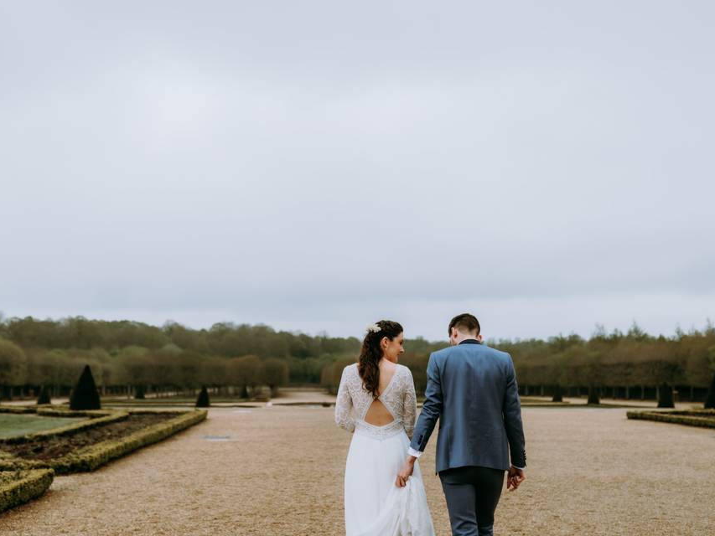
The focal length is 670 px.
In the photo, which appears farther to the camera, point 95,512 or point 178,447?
point 178,447

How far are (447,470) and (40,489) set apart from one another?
672 cm

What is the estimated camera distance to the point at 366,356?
4.78 metres

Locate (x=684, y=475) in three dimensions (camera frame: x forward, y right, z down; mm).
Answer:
(10623, 5204, 3305)

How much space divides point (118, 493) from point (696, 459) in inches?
409

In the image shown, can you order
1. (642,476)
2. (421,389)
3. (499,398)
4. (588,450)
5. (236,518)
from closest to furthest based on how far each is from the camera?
(499,398), (236,518), (642,476), (588,450), (421,389)

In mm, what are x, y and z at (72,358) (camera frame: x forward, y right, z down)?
(56825, -24190, 7736)

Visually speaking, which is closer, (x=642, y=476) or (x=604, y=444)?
(x=642, y=476)

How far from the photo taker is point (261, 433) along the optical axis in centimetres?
1876

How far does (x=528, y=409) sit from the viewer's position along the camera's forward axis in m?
33.8

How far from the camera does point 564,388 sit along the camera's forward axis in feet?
200

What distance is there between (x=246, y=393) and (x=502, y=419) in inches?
2006

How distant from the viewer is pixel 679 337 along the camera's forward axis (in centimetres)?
6739

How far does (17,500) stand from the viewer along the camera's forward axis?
8.02 meters

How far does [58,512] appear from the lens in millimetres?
7815

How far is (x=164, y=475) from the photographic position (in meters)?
10.7

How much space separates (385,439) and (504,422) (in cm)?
91

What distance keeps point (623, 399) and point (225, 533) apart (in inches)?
2020

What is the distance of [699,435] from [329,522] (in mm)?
14801

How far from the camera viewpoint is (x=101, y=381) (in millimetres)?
55065

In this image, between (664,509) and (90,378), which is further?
(90,378)

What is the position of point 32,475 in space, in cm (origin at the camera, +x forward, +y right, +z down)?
(878, -426, 272)

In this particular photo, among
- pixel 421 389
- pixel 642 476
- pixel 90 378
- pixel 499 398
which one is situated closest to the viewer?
pixel 499 398
